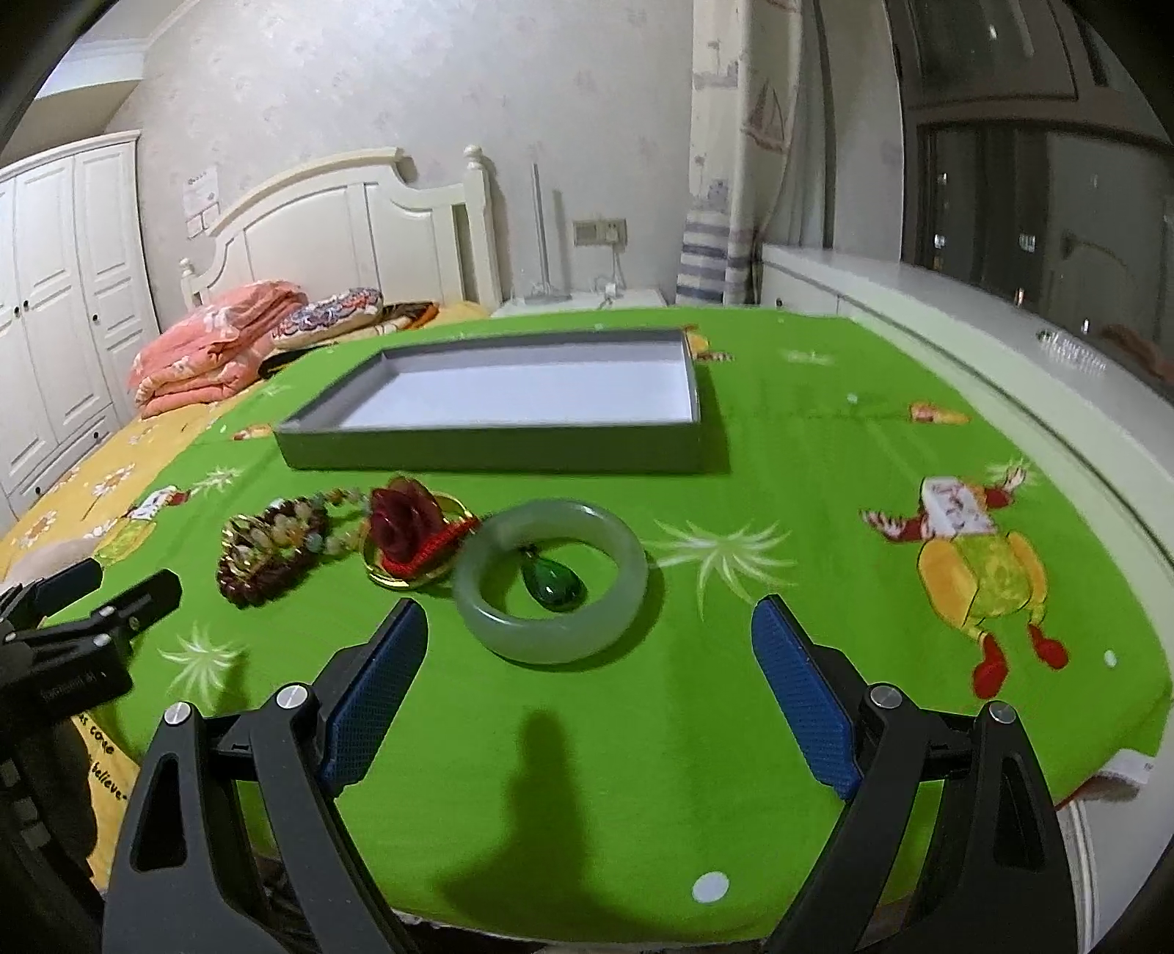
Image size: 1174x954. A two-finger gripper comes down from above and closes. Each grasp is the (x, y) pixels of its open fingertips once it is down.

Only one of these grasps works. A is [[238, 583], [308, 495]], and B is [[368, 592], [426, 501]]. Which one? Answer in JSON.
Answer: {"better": "B", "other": "slips"}

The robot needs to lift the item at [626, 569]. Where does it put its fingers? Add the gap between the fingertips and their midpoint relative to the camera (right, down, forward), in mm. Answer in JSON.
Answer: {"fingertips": [[353, 591], [438, 492]], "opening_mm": 74, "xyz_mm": [-92, 25, 203]}

